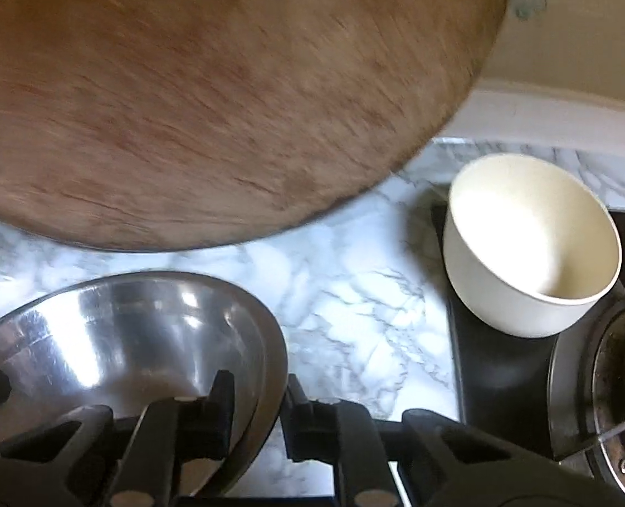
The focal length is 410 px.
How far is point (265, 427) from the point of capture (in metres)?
0.12

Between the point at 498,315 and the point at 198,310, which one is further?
the point at 498,315

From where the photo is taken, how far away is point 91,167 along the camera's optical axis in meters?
0.22

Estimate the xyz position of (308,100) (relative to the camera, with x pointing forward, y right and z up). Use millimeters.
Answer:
(205, 0, 79)

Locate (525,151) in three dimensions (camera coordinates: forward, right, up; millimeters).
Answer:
(347, 203, 98)

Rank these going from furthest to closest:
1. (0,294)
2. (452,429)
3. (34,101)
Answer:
(0,294), (34,101), (452,429)

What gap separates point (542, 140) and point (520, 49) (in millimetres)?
97

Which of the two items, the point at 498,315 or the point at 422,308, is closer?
the point at 498,315

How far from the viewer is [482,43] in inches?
7.06

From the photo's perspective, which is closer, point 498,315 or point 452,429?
point 452,429

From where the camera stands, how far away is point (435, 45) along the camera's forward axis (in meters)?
0.18

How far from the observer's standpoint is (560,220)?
0.24 meters

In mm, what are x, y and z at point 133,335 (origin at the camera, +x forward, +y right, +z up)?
(194, -90, -41)

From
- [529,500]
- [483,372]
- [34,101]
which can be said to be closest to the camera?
[529,500]

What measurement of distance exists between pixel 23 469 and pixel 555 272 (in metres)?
0.29

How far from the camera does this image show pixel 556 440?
18.4 cm

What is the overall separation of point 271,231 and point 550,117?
0.936 feet

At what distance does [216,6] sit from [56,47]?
0.263 ft

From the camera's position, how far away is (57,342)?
0.609 ft

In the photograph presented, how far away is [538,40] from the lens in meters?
0.28

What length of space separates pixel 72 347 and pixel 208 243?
5.01 inches

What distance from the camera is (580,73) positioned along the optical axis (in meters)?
0.30

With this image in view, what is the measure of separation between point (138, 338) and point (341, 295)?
129 mm
